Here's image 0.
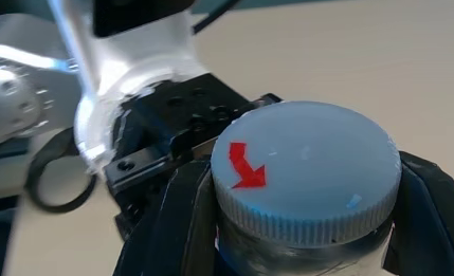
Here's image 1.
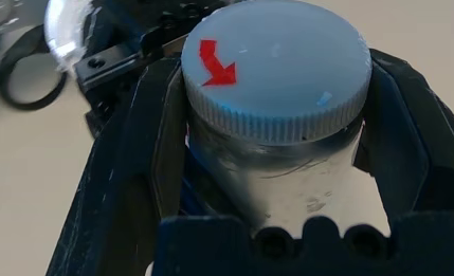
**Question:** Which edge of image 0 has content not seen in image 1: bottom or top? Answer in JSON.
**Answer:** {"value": "top"}

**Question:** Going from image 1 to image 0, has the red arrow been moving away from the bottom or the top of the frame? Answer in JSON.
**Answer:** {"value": "the top"}

